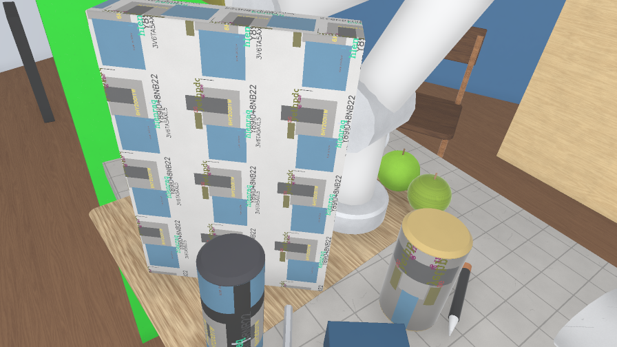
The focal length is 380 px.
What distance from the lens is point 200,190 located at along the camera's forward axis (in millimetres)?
360

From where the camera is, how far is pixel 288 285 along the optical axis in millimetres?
434

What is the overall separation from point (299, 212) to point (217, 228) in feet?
0.289

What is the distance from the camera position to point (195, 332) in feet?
1.261

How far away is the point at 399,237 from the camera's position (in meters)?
0.371

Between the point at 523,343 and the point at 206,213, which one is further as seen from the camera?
the point at 523,343

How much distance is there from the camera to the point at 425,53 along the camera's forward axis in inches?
14.22

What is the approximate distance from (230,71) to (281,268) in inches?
8.80

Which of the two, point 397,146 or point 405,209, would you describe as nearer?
point 405,209

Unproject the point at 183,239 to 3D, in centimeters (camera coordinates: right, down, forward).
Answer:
(-13.1, 6.9, 40.1)

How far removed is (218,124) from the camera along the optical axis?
31.7 centimetres

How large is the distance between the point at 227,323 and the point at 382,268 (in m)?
0.230

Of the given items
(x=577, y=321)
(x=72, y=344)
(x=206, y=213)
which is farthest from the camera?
(x=72, y=344)

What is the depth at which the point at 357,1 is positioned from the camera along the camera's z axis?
1.375 feet

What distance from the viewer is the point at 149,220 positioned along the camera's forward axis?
0.388 meters

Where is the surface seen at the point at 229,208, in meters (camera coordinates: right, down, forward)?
(-0.077, 0.034, 0.372)

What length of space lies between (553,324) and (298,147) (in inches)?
14.08

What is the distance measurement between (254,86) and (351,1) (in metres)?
0.196

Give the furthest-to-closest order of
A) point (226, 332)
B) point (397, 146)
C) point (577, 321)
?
point (397, 146), point (226, 332), point (577, 321)

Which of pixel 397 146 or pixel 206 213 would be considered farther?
pixel 397 146

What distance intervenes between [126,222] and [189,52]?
30.3 centimetres

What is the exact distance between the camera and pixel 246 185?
0.353 m

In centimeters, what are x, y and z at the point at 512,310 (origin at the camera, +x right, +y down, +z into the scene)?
(23.5, 15.8, 43.9)
